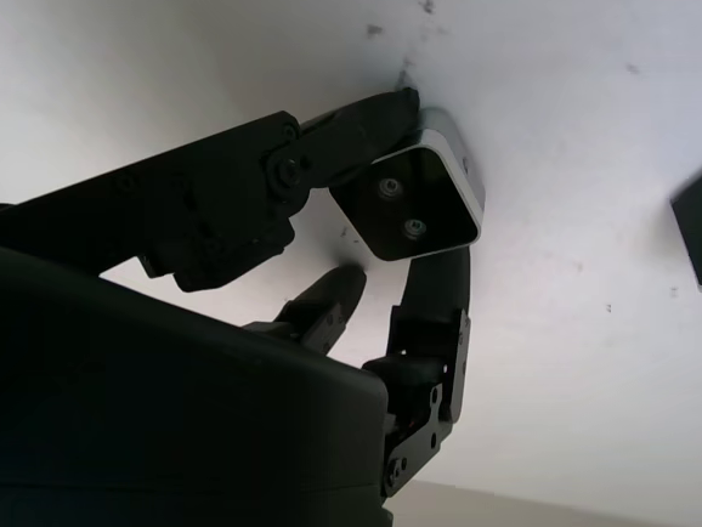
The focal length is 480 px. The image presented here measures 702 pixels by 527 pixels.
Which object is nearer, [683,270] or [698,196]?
[698,196]

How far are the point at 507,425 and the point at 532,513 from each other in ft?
1.27

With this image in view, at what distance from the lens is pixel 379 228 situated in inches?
6.14

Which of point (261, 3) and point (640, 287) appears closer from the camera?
point (261, 3)

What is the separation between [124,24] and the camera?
5.55 inches

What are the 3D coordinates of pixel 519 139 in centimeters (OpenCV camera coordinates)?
(5.5, -4.1, 15.6)

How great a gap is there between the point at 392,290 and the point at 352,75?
126 millimetres

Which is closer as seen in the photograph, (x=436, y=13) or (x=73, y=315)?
(x=73, y=315)

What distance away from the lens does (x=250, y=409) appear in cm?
6.8

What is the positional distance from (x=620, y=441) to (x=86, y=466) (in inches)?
17.44

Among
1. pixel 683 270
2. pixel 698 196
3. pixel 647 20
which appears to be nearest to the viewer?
pixel 647 20

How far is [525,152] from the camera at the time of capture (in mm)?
160

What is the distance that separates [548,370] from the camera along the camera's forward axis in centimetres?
29.9

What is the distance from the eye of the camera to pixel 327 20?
13.1 centimetres

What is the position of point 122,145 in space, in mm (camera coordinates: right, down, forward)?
(-89, -46, 183)

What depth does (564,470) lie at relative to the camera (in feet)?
1.64

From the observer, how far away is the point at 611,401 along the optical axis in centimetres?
32.7

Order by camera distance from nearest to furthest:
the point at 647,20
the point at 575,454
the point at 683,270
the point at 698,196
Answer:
the point at 647,20
the point at 698,196
the point at 683,270
the point at 575,454

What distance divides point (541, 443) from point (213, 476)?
434mm

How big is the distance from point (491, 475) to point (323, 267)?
0.45m

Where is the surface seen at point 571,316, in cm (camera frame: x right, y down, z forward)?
(11.1, 2.7, 24.1)

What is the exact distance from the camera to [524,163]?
0.16 m

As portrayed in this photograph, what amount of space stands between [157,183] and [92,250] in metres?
0.01
